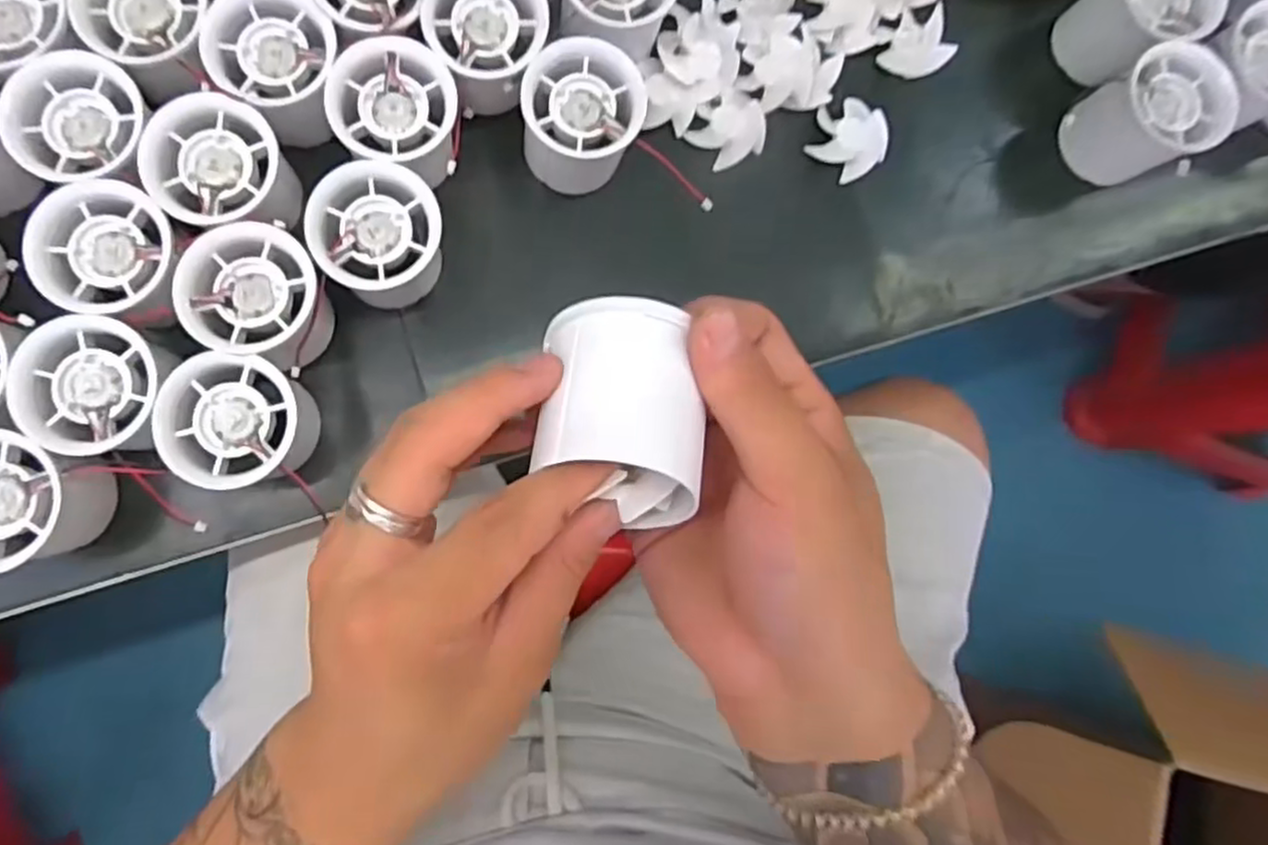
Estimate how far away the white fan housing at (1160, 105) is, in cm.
39.3
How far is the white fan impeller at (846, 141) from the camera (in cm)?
39.6
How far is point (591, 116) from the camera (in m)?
0.332
